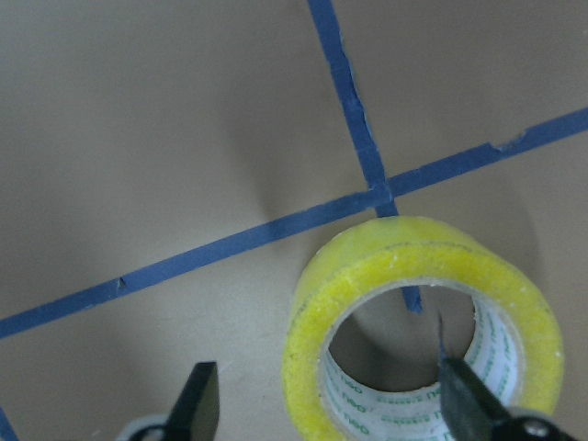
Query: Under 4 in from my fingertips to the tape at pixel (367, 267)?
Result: yes
